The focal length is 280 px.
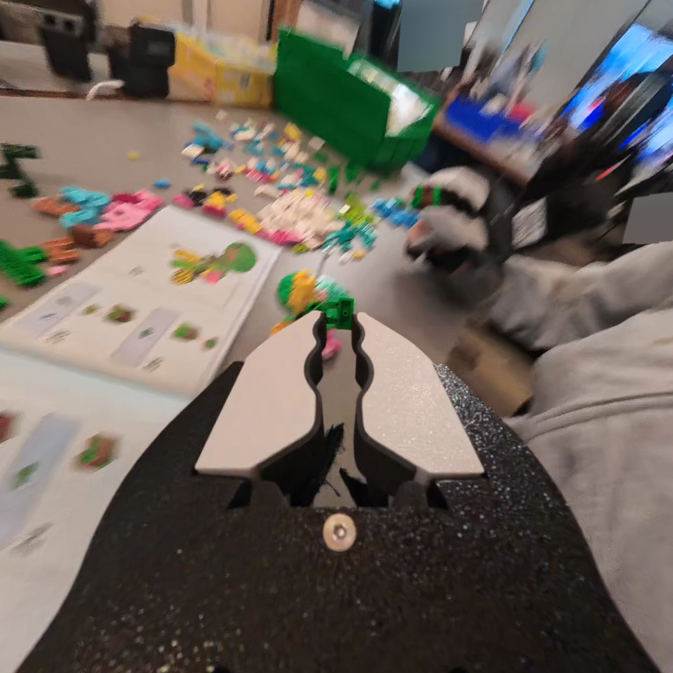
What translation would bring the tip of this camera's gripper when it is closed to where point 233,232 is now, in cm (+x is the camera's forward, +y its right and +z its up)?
(16.8, -11.4, 10.5)

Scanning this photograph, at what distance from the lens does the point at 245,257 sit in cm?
29.3

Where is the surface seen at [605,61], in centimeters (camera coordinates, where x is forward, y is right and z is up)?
(362.0, 344.5, 353.0)

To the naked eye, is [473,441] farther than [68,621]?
Yes

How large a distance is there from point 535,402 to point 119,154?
53.1 centimetres

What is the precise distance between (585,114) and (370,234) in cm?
548.2

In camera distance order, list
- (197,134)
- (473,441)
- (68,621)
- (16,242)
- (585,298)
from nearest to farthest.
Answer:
1. (68,621)
2. (473,441)
3. (16,242)
4. (585,298)
5. (197,134)

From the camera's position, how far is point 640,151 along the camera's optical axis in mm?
2258

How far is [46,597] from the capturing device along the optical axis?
117 mm

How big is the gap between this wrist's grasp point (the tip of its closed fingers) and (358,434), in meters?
0.08

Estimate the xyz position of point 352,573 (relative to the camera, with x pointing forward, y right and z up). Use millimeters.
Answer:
(45, 3, -37)

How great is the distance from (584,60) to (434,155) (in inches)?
195.07

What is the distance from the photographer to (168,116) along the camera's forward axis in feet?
1.41

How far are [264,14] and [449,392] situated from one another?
5821 millimetres

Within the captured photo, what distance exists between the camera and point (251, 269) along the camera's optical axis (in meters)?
0.28

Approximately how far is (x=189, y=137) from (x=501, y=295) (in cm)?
51.1

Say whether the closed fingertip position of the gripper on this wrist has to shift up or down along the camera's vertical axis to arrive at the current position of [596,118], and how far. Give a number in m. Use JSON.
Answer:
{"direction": "up", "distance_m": 2.894}

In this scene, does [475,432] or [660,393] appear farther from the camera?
[660,393]

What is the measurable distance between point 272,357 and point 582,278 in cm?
46.5

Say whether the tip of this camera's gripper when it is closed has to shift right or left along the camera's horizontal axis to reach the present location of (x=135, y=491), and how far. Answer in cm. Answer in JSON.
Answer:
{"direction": "left", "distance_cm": 4.3}

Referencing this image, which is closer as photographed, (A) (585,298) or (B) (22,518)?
(B) (22,518)

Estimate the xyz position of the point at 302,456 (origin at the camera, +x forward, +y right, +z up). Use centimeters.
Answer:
(6.9, -0.8, -2.9)

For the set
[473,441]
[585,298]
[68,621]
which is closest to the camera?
[68,621]

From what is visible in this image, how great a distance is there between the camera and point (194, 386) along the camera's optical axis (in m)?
0.19

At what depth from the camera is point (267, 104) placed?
2.010ft

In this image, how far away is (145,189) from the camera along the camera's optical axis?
30.7 cm

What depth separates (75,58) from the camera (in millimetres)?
391
